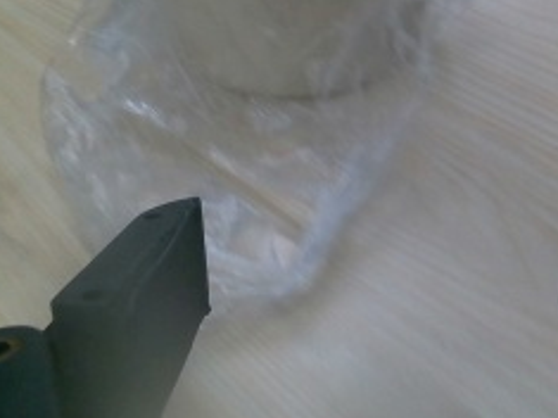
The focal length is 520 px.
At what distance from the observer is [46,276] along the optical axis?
203 mm

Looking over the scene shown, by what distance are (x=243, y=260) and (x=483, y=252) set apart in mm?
86

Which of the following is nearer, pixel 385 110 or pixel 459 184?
pixel 459 184

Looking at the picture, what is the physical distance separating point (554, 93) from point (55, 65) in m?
0.246

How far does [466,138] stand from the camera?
8.20 inches

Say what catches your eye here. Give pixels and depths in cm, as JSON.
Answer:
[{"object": "bag", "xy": [252, 150], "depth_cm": 22.0}]

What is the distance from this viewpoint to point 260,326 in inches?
6.98

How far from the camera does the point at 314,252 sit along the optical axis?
18.8 centimetres

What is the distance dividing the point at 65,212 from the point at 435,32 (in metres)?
0.183

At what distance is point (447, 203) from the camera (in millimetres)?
192

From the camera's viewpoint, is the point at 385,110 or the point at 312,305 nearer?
the point at 312,305

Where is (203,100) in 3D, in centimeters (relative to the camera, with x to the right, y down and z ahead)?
(-3.4, -4.9, 23.8)

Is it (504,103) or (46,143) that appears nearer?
(504,103)

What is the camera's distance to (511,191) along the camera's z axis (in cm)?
19.0

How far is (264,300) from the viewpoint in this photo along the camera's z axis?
18.1 cm

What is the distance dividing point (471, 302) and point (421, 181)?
0.176 feet

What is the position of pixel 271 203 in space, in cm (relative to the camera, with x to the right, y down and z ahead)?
(-0.2, -0.2, 20.4)

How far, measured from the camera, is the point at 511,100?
216 mm
